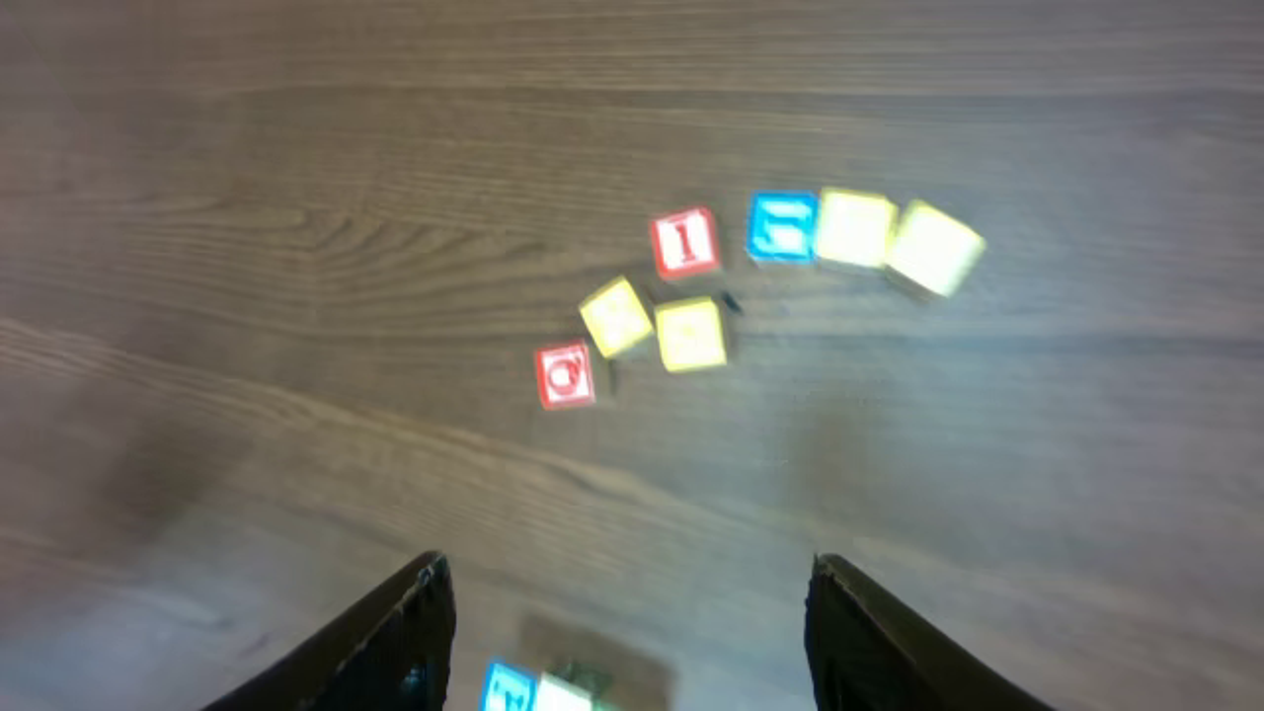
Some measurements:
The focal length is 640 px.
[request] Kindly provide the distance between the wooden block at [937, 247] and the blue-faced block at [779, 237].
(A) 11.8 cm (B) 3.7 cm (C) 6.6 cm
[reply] C
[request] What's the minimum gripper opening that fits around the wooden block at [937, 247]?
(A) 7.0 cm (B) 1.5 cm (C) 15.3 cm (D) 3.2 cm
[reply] D
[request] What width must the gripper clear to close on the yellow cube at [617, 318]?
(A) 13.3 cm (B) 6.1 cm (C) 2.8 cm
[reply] C
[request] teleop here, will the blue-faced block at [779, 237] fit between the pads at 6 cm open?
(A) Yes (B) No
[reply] A
